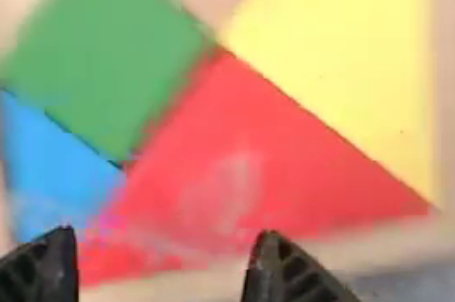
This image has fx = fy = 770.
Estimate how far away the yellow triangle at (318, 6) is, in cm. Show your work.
Physical size ≈ 4.9 cm
Endpoints: (237, 9), (430, 3)
Size in the image = √((430 - 237)² + (9 - 3)²) = 193 px
Distance from the camera = focal length · physical size / size in the image = 770 · 4.9 / 193 = 19.5 cm
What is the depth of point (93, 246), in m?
0.184
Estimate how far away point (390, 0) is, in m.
0.187
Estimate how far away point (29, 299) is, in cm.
11.1
